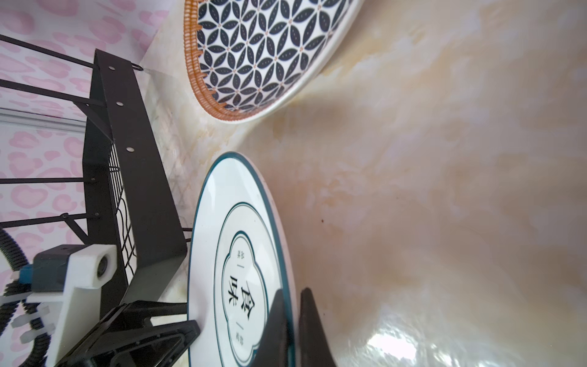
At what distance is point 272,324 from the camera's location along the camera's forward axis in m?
0.073

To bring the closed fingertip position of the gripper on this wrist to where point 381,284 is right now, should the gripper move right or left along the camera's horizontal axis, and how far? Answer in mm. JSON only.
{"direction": "right", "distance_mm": 56}

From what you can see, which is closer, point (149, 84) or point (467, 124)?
point (467, 124)

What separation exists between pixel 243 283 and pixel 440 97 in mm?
167

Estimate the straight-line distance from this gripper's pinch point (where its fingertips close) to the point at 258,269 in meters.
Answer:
0.050

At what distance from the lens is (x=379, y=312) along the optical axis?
0.421ft

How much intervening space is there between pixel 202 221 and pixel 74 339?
137mm

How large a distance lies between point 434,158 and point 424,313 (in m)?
0.080

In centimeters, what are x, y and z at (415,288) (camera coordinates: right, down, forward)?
(7.0, 5.4, 11.6)

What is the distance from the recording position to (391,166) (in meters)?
0.123

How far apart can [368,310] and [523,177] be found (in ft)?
0.340

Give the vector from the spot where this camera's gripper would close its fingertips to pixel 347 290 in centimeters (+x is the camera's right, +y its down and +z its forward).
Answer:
(3.8, 1.8, 4.7)

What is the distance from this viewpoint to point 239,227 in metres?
0.164

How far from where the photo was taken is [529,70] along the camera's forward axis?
0.288 feet

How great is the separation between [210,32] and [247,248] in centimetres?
20.5

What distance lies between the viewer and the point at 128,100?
1.084 ft

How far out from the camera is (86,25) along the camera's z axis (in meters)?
0.385

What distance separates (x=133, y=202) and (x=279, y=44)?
22.1 cm

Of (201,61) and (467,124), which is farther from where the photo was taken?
(201,61)

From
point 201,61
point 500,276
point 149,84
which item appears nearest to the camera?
point 500,276

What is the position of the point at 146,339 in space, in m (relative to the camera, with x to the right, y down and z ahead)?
(-0.129, 0.128, 0.182)

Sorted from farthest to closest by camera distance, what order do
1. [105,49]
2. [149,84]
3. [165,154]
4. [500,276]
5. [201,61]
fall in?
1. [105,49]
2. [149,84]
3. [165,154]
4. [201,61]
5. [500,276]

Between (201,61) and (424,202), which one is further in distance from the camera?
(201,61)

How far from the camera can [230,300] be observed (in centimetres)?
17.0

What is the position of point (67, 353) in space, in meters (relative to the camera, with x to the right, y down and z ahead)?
(-0.189, 0.132, 0.173)

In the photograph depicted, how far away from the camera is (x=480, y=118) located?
9.8cm

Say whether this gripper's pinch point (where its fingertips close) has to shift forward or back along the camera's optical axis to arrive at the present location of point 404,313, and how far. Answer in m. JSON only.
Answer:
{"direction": "forward", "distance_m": 0.024}
